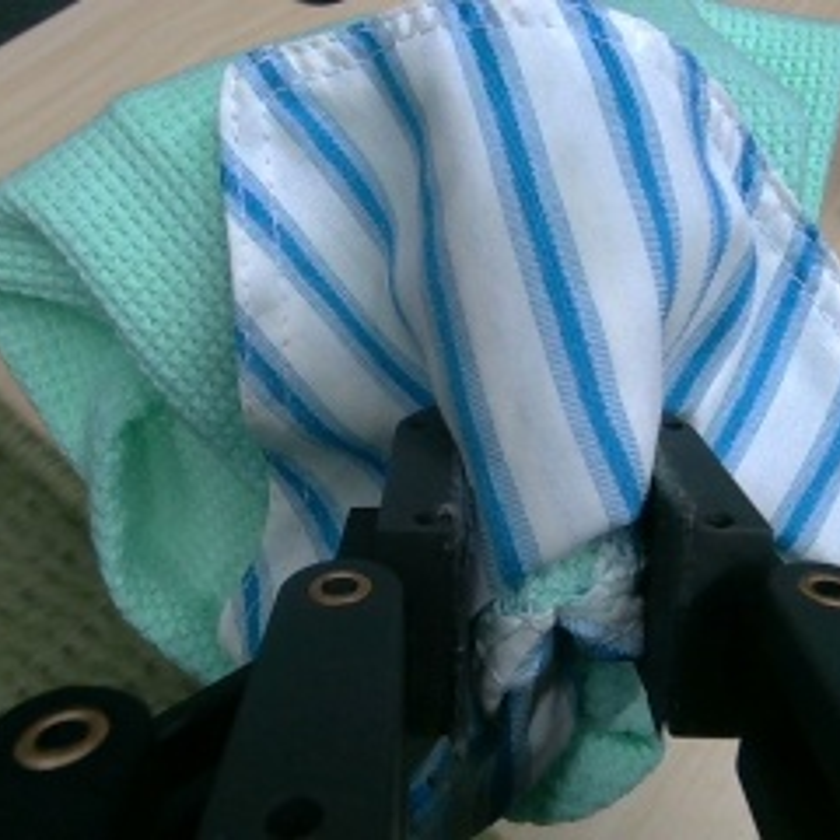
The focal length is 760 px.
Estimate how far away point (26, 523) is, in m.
0.278
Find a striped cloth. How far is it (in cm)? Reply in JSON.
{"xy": [530, 257], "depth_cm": 8.5}
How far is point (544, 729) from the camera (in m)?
0.092
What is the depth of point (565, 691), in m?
0.093
